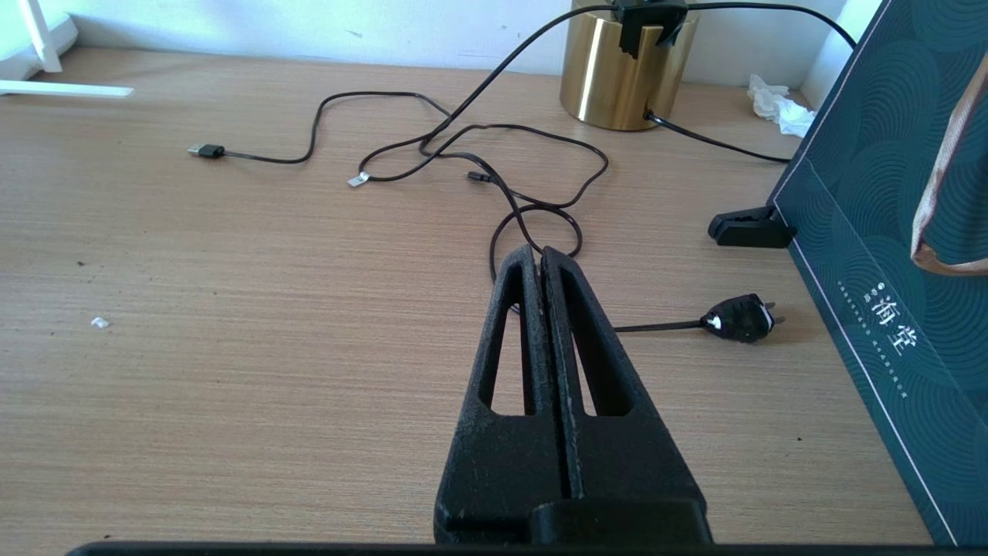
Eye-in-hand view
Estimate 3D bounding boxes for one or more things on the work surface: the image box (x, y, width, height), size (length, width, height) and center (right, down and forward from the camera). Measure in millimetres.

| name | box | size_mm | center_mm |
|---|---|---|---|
| black power plug | [614, 293, 170, 50] | [116, 32, 22] | [144, 32, 330] |

